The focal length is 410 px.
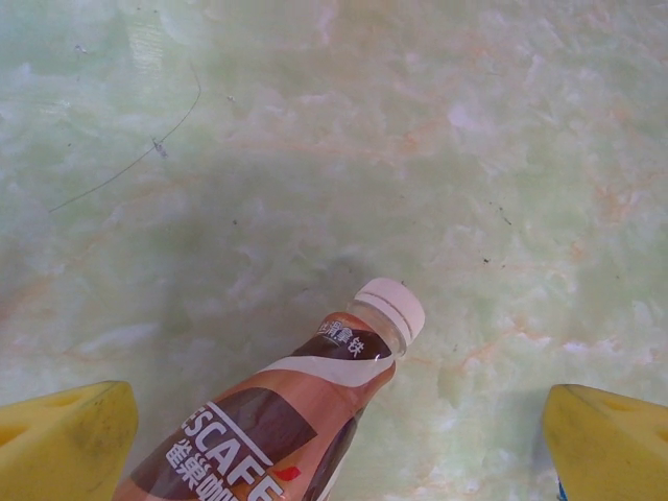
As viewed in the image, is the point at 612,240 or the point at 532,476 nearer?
the point at 532,476

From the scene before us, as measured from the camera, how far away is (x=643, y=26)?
320 millimetres

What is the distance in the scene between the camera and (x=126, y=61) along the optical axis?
201mm

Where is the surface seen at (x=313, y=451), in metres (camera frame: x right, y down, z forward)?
(-0.007, 0.065, 0.133)

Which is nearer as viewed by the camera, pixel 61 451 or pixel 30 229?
pixel 61 451

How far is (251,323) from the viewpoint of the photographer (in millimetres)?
187

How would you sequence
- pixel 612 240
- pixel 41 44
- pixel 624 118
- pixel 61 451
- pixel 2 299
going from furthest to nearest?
pixel 624 118 → pixel 612 240 → pixel 41 44 → pixel 2 299 → pixel 61 451

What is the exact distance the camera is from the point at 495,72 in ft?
0.872

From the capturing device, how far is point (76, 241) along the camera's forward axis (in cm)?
17.6

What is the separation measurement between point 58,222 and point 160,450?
0.108 meters

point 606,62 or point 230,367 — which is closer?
point 230,367

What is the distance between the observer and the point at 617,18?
1.030 ft

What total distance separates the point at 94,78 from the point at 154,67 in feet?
0.093

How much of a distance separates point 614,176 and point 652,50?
0.129m

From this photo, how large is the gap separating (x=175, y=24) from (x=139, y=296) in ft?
0.470

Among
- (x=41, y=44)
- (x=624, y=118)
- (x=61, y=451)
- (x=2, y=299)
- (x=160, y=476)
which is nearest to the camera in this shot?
(x=61, y=451)

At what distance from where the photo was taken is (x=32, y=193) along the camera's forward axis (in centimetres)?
17.6

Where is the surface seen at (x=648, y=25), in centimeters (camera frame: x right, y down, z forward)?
(24.9, -17.8, 32.2)

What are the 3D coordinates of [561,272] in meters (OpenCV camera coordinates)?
(0.134, 0.013, 0.241)

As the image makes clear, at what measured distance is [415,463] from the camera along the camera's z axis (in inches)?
7.52

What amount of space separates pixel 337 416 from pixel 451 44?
236 mm

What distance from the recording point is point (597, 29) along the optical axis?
0.999 feet
